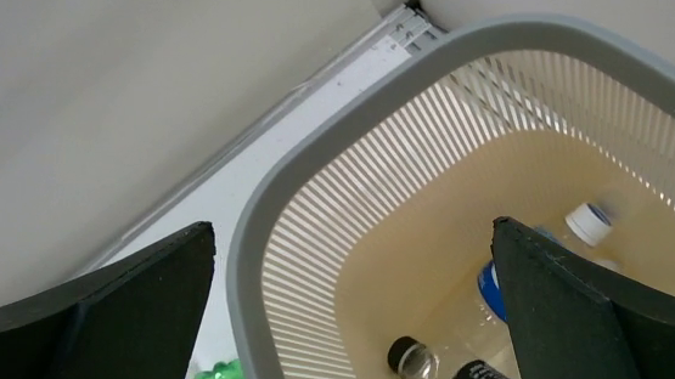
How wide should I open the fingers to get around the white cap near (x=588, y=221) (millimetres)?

Around 30 millimetres, I'd say.

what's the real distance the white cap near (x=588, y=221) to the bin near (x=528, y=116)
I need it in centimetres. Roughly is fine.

I get 10 centimetres.

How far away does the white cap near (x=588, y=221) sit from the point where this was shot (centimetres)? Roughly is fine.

The white cap near (x=588, y=221) sits about 37 centimetres away.

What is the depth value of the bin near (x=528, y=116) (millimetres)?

333 millimetres or so.

